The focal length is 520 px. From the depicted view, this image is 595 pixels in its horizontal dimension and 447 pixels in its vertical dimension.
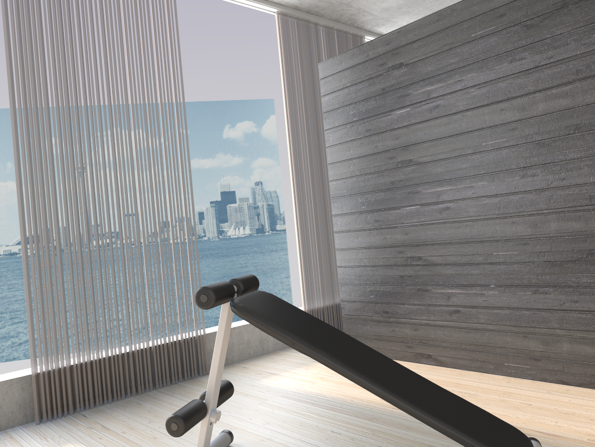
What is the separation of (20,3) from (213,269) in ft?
98.4

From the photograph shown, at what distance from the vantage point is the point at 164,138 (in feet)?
11.3

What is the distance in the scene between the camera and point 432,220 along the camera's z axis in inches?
125

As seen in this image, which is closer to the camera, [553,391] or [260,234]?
[553,391]

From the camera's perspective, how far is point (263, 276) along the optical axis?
33.0m

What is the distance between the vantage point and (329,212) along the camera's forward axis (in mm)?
4440

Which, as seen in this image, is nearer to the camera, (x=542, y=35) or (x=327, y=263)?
(x=542, y=35)

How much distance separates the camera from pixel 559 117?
2597 millimetres

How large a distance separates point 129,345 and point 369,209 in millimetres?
1784

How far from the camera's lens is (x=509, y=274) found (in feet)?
9.30

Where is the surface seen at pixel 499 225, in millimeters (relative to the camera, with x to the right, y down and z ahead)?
(1124, 11, 2859)

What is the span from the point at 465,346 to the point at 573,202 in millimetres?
1038

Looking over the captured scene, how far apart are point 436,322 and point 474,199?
2.63 ft

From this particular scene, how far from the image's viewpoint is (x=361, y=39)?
491 cm

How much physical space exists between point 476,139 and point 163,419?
7.52 feet

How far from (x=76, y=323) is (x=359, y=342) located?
1810 millimetres

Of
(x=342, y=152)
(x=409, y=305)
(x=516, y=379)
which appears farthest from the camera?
(x=342, y=152)

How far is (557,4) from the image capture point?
8.45 feet

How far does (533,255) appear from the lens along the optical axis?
108 inches

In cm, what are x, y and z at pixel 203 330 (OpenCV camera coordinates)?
(-65, 73, 353)

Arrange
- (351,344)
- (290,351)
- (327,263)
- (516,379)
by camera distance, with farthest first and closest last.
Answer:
(327,263) > (290,351) > (516,379) > (351,344)

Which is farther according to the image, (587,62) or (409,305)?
(409,305)

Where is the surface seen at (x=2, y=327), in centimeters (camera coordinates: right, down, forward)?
(-1701, 602, 2973)
